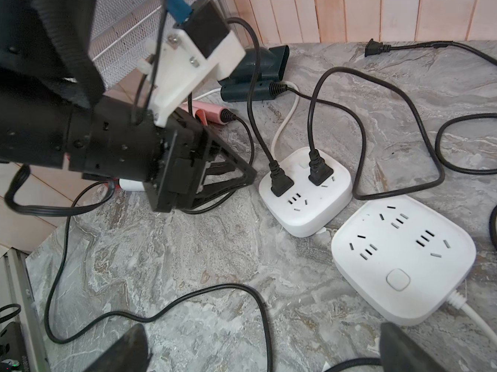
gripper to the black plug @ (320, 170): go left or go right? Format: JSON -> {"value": "right"}
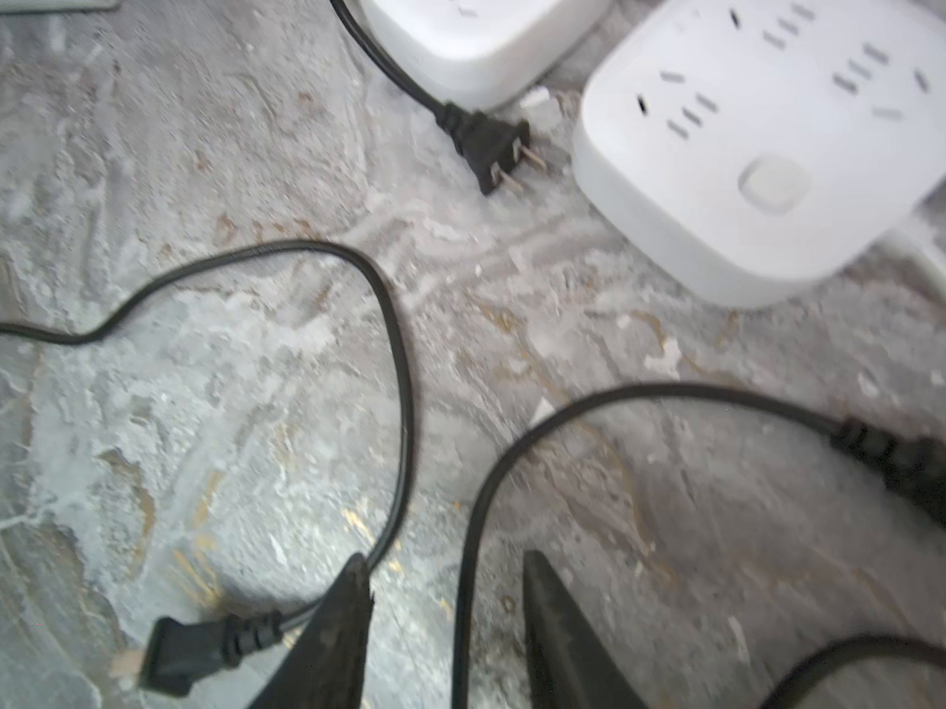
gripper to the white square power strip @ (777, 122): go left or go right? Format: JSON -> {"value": "right"}
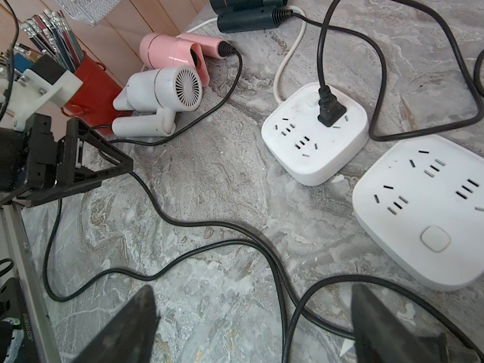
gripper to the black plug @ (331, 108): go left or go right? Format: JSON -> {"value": "right"}
